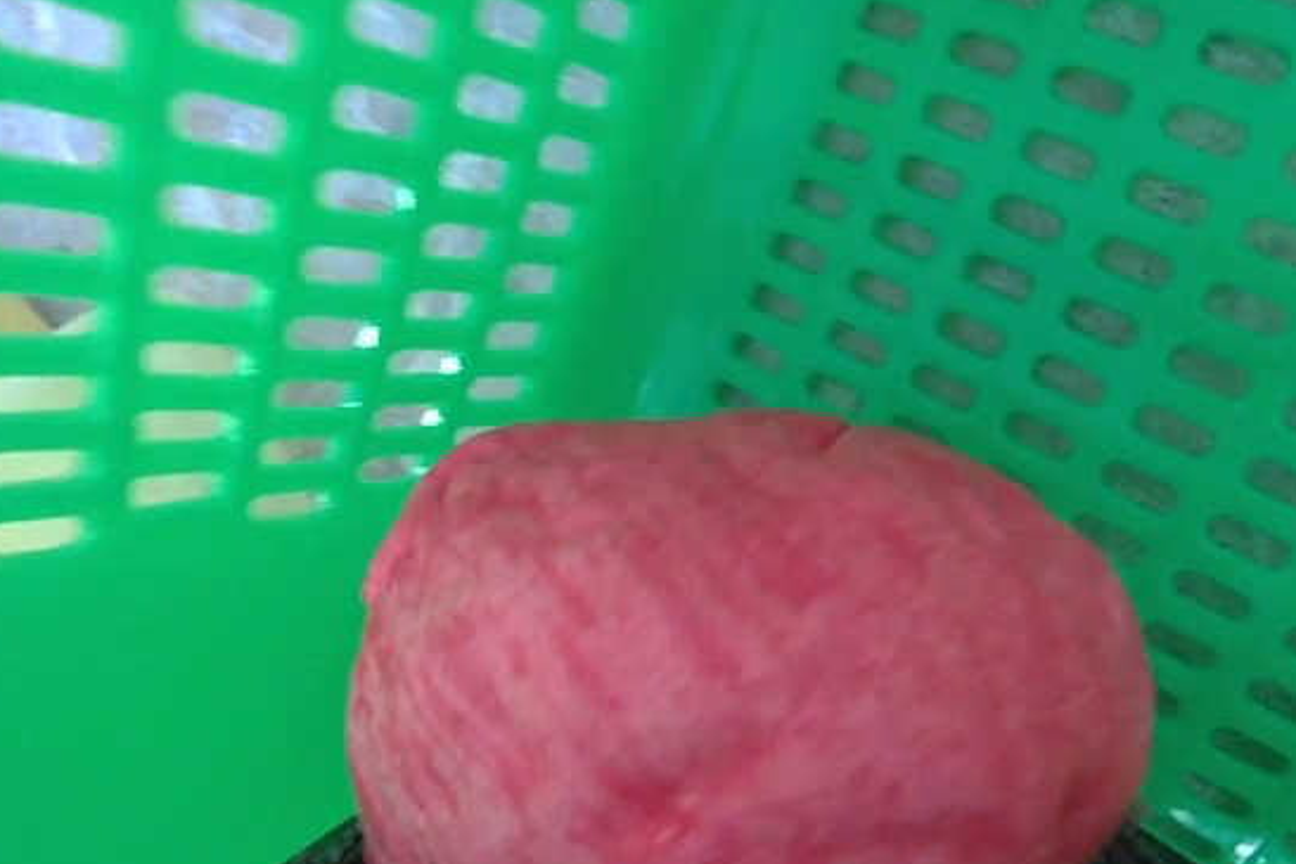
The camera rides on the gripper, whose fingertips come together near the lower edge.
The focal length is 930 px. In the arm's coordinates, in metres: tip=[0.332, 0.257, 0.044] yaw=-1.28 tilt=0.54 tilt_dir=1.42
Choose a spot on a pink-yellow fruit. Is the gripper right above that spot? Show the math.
Pink-yellow fruit: at (754, 711)
Spot straight below the gripper: (732, 860)
Gap right in the picture ~ 0.010 m
Gap up in the picture ~ 0.025 m
Picture right, in the arm's axes = (cos(yaw), sin(yaw)) = (cos(-1.28), sin(-1.28)) = (0.287, -0.958)
Picture up, in the arm's axes = (-sin(yaw), cos(yaw)) = (0.958, 0.287)
Move = gap right * picture right + gap up * picture up = 0.010 * (0.287, -0.958) + 0.025 * (0.958, 0.287) = (0.027, -0.002) m
Target = tip + move = (0.332, 0.257) + (0.027, -0.002) = (0.359, 0.255) m
Length of the move = sqrt(0.027**2 + (-0.002)**2) = 0.027 m
Lined up (within 0.02 m)? 0.027 >= 0.02, so no
